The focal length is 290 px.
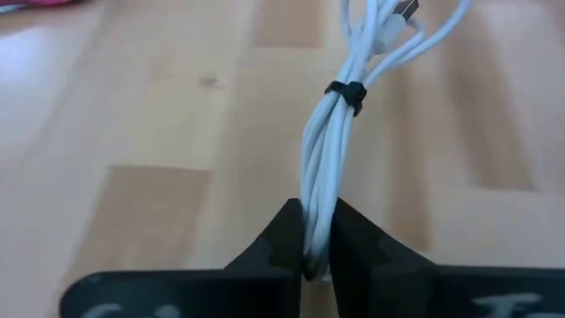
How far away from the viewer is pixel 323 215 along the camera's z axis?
8.9 centimetres

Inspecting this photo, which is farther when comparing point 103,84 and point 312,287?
point 103,84

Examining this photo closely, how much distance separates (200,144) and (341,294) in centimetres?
8.2

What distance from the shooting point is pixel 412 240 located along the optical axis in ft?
0.33

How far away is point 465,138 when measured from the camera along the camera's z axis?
0.381ft

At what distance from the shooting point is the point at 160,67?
149 mm

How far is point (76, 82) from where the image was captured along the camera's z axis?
0.15 metres

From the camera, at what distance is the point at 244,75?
0.14 m

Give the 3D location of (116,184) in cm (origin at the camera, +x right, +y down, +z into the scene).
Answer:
(-7.0, 1.1, 12.1)

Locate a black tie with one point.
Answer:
[346, 90]

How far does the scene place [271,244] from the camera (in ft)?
0.23

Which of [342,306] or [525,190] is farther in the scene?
[525,190]

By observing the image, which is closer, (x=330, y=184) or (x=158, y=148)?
(x=330, y=184)

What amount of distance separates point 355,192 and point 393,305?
0.06 metres

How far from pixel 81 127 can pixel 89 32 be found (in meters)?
0.07

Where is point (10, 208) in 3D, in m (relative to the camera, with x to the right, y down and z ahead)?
(-0.114, 0.021, 0.121)

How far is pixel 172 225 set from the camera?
0.364ft

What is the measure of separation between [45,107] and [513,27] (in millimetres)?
235
